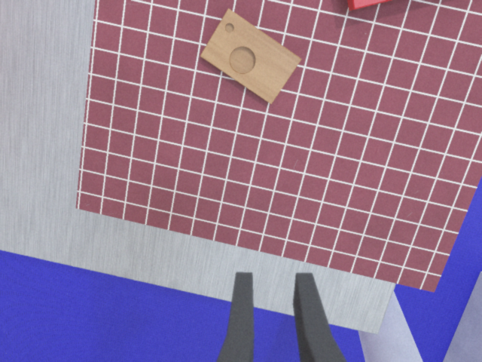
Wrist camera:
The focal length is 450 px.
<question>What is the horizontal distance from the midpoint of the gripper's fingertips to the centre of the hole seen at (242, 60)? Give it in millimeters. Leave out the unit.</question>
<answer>60</answer>
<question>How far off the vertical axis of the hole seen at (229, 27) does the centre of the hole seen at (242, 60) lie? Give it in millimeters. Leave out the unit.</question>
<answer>27</answer>
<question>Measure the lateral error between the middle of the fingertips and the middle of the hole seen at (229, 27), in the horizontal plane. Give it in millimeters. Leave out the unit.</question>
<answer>87</answer>
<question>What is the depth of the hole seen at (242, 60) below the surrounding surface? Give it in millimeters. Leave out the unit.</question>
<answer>6</answer>
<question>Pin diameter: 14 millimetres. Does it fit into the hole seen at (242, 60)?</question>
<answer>yes</answer>
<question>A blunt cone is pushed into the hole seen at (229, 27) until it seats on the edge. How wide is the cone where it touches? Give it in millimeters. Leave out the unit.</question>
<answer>7</answer>
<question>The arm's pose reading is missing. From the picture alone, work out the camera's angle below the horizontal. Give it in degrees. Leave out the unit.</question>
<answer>71</answer>
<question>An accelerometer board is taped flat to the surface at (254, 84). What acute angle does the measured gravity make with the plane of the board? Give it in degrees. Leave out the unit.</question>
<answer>90</answer>
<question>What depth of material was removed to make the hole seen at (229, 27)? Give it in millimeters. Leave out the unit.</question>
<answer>4</answer>
